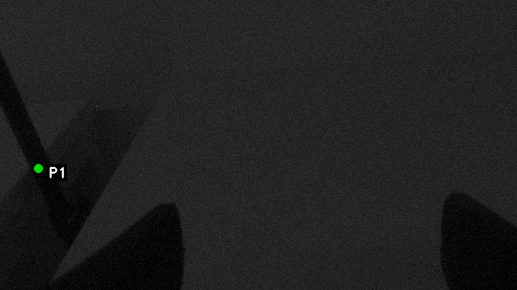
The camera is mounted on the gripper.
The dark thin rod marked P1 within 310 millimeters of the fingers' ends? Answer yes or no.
No
